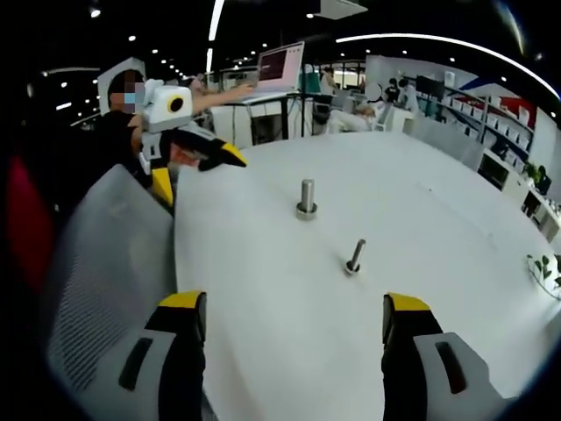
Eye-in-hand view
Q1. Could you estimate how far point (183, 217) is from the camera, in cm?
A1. 32.3 cm

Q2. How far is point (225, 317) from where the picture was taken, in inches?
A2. 7.1 in

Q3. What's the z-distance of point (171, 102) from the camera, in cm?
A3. 18.6 cm

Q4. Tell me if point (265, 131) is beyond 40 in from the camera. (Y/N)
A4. Y

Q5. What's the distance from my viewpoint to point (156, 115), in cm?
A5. 18.1 cm

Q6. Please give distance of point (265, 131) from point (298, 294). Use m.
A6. 2.520 m

